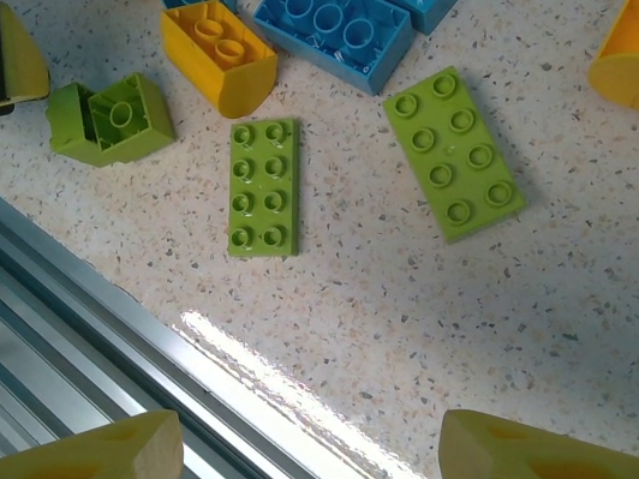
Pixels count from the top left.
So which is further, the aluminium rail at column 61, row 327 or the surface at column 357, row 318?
The aluminium rail at column 61, row 327

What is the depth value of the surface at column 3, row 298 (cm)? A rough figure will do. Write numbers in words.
Twenty-seven centimetres

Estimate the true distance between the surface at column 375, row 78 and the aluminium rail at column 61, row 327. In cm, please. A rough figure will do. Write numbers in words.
Twenty-one centimetres

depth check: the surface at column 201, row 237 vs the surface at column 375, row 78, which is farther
The surface at column 201, row 237

